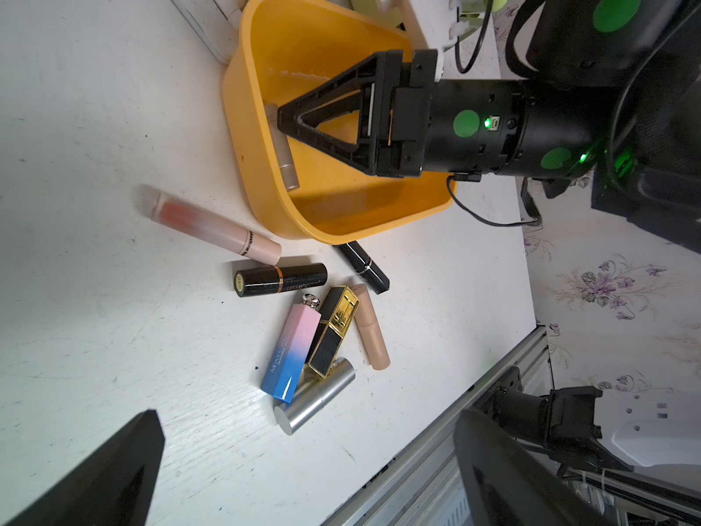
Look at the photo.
Which way in the image, up or down, should the robot move the pink-and-blue lipstick at (291,350) to put it at the pale pink tube at (217,225)?
Answer:
Up
Does the pink-and-blue lipstick at (291,350) measure less than 40 mm in width? True or false?
Answer:
True
